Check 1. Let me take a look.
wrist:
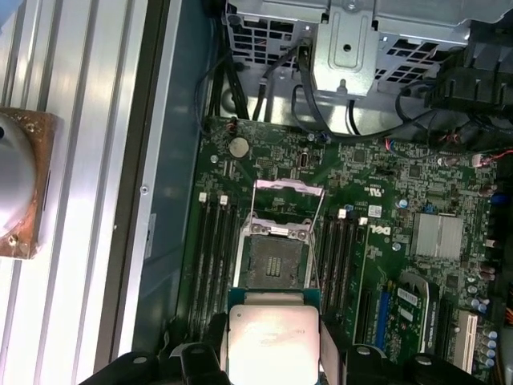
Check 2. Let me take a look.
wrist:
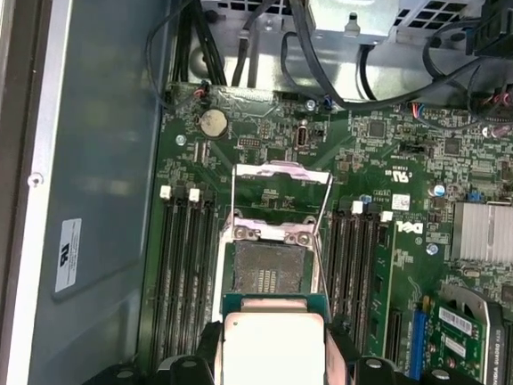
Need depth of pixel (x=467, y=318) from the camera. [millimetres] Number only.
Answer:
208
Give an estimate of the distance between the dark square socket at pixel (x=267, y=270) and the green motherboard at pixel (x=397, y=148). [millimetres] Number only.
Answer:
134
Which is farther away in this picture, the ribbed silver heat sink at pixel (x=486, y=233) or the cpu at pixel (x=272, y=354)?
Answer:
ribbed silver heat sink
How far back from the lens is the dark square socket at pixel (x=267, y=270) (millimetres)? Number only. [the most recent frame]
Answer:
259
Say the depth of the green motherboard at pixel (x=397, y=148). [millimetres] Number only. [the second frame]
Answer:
268
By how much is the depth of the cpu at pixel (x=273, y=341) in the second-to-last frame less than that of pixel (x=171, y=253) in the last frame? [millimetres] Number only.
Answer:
112
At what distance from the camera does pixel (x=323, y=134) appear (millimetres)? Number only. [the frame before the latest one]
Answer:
306
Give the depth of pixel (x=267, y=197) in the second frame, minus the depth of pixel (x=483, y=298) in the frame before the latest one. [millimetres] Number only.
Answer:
-48
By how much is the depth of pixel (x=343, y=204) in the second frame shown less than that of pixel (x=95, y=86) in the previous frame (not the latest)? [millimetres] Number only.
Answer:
99
